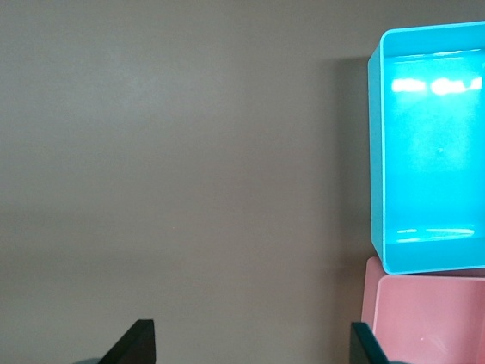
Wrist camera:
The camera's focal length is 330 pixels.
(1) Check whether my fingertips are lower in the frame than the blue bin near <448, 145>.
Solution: Yes.
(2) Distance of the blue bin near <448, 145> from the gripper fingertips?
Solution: 44 centimeters, roughly.
